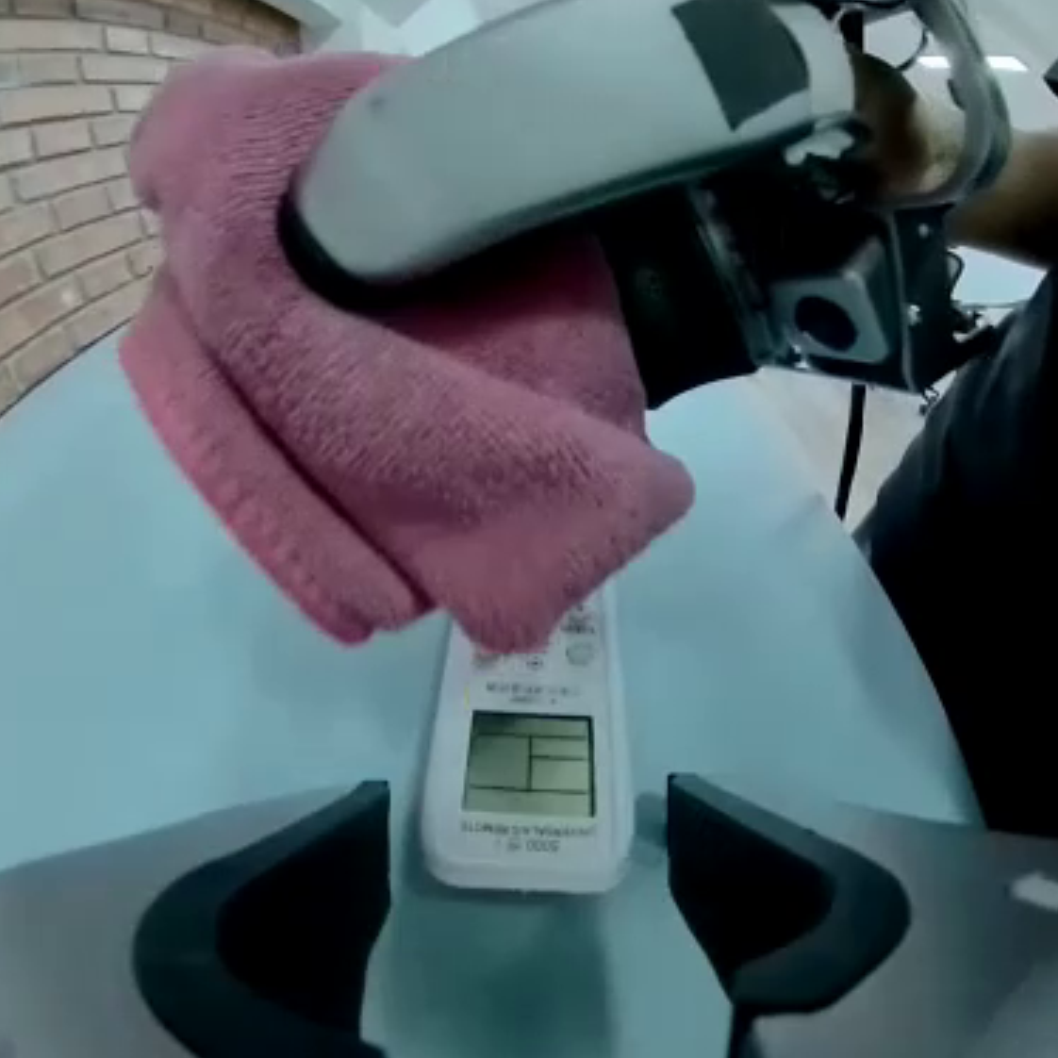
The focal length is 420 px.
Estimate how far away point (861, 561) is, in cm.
16.9
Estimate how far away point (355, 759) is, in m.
0.109
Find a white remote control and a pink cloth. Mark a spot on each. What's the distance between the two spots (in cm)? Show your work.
White remote control: pixel (530, 804), depth ≈ 8.8 cm
Pink cloth: pixel (448, 451), depth ≈ 6.3 cm
Gap across the image ≈ 7.2 cm
Depth gap = 8.8 - 6.3 = 2.5 cm
Straight-line distance = √(gap across the image² + depth gap²) = √(7.2² + 2.5²) = 7.6 cm
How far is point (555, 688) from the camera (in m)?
0.107
